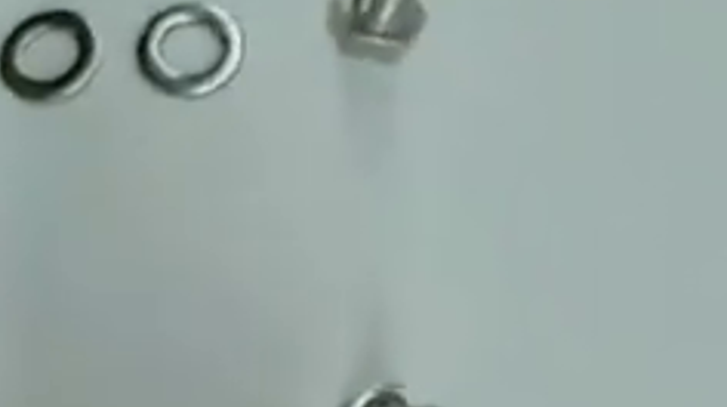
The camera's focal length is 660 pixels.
Q1. Hey, how wide's the small washer at (186, 16)? I need it in mm.
A1. 34 millimeters

